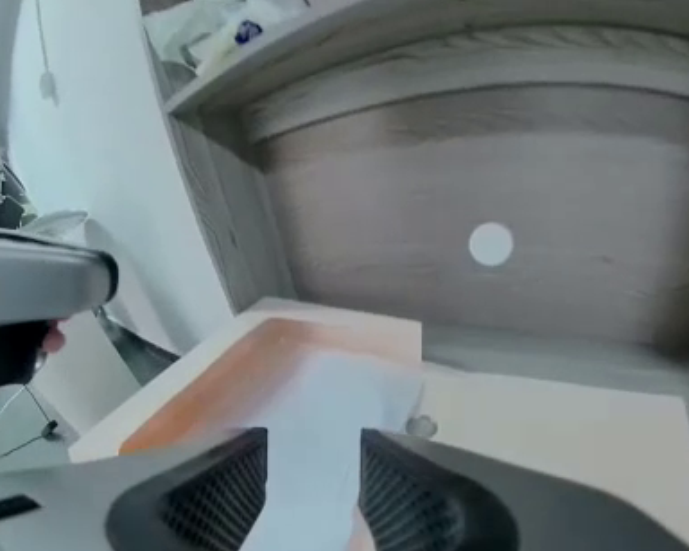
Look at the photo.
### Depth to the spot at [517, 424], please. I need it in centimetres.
20.7 centimetres

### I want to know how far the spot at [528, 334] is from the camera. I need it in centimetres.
31.6 centimetres

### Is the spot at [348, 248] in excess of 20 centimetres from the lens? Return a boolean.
true

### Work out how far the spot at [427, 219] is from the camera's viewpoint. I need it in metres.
0.321 metres

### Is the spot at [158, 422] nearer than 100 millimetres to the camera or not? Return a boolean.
false

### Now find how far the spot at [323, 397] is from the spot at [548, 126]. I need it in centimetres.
35.8 centimetres

